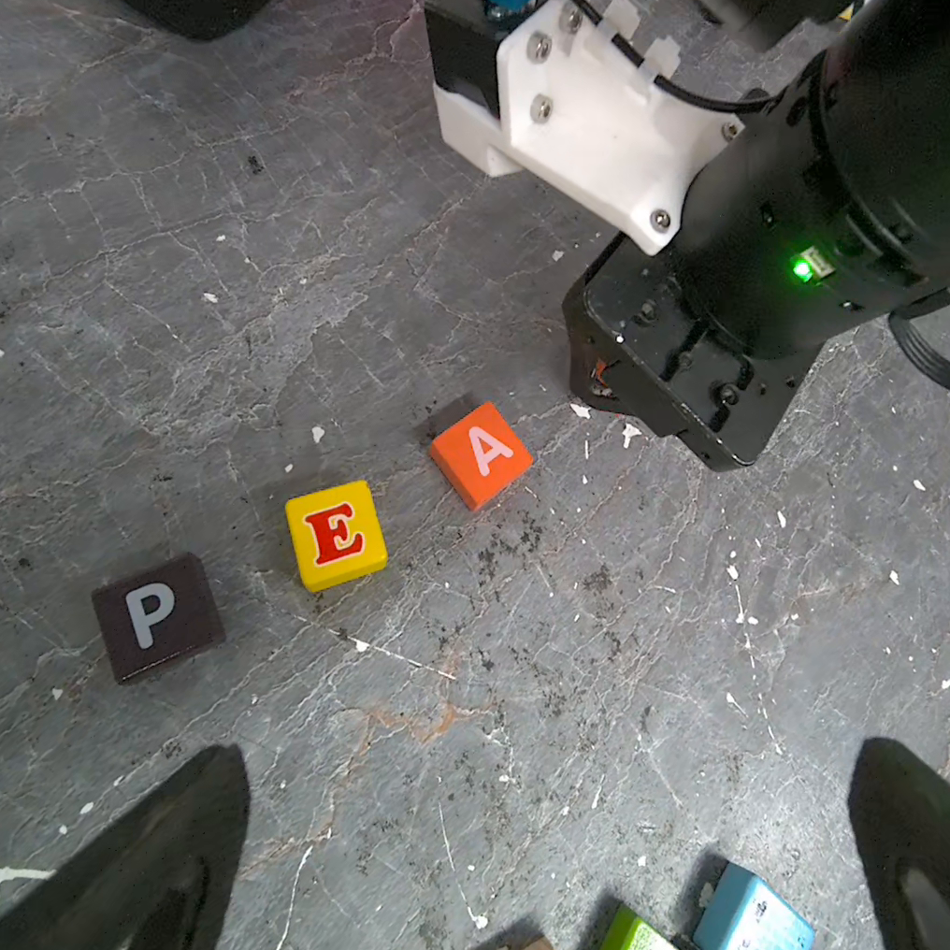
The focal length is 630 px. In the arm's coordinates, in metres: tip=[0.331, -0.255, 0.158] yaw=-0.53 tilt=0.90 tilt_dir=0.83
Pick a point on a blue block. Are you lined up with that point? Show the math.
Blue block: pixel (754, 934)
Spot straight below the gripper: (450, 748)
Offset right in the picture ≈ 0.104 m
Offset up in the picture ≈ -0.055 m
Picture right, in the arm's axes = (cos(yaw), sin(yaw)) = (cos(-0.53), sin(-0.53)) = (0.863, -0.506)
Picture up, in the arm's axes = (-sin(yaw), cos(yaw)) = (0.506, 0.863)
Move = offset right * picture right + offset up * picture up = 0.104 * (0.863, -0.506) + (-0.055) * (0.506, 0.863) = (0.062, -0.100) m
Goal = tip + move = (0.331, -0.255) + (0.062, -0.100) = (0.393, -0.355) m
Length of the move = sqrt(0.062^2 + (-0.100)^2) = 0.118 m
Lined up (within 0.02 m)? 0.118 >= 0.02, so no
